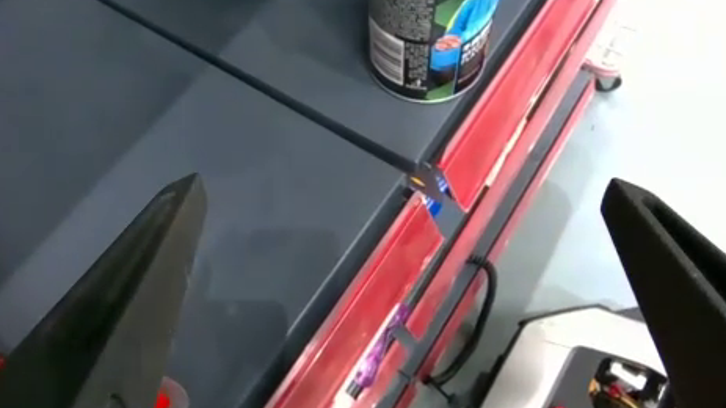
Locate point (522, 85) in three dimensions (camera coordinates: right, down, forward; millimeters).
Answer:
(97, -72, 317)

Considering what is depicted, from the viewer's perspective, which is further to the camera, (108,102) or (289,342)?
(108,102)

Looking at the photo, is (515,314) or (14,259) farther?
(515,314)

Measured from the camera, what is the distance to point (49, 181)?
0.278 m

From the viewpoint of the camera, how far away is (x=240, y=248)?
25.6 cm

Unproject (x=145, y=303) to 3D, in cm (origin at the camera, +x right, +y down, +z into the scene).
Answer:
(-3.8, 1.8, 9.2)

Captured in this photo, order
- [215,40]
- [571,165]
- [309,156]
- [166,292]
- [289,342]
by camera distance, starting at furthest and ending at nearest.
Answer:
1. [571,165]
2. [215,40]
3. [309,156]
4. [289,342]
5. [166,292]

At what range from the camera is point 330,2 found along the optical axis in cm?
32.2

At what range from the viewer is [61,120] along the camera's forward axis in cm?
29.5

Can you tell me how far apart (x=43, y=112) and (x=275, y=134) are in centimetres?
13.5

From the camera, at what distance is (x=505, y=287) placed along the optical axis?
115.0 centimetres

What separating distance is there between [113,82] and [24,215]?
90 millimetres

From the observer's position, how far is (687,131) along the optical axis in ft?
4.246

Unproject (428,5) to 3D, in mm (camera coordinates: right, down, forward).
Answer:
(29, -86, 228)

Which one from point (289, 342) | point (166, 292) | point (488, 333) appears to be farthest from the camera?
point (488, 333)

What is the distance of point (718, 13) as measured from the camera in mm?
1436

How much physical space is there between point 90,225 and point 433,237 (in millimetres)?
179

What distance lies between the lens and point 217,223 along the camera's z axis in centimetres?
26.3

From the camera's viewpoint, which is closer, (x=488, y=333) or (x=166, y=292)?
(x=166, y=292)

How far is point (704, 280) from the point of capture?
9.5cm

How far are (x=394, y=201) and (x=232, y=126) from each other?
3.92 inches

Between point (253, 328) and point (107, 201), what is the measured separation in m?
0.106

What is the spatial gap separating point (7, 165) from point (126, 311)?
0.255 meters
